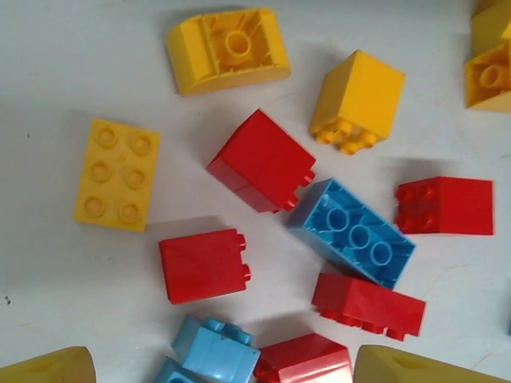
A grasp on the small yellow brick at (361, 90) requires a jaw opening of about 4 centimeters.
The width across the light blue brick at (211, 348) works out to 4 centimeters.
